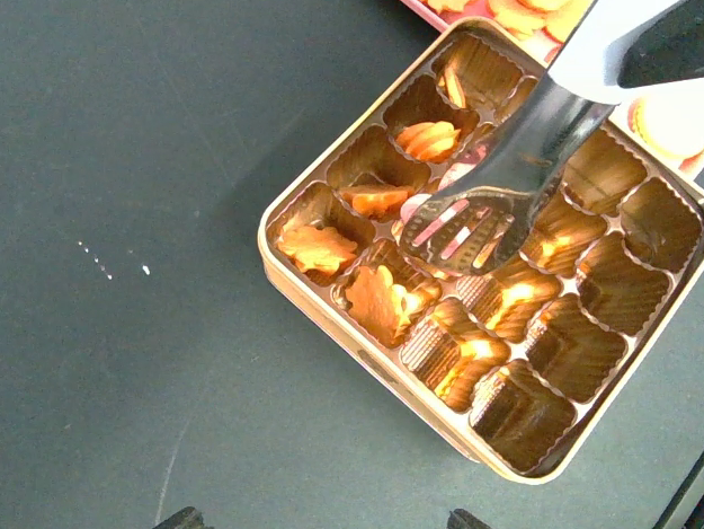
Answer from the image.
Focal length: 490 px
Q1. Need depth of the surface at (217, 387) from the camera. I need it in m. No need to be exact. Tell me briefly.
A1. About 0.27 metres.

Q2. Range to the surface at (518, 26)? I need it in m. No need to be exact. Tell me briefly.
A2. Roughly 0.32 metres from the viewpoint.

Q3. Find the depth of the surface at (377, 458). I need it in m. No need to be exact. Tell me briefly.
A3. I'd say 0.27 metres.

Q4. Could you check which is nearer to the camera, the surface at (194, 69) or the surface at (698, 54)? Tell me briefly.
A4. I'd say the surface at (698, 54).

Q5. does the surface at (552, 240) exceed 0.67 metres in distance from the camera
A5. Nope.

Q6. depth from camera for the surface at (406, 142)
I need it in m. No need to be exact. Tell me briefly.
A6. About 0.27 metres.

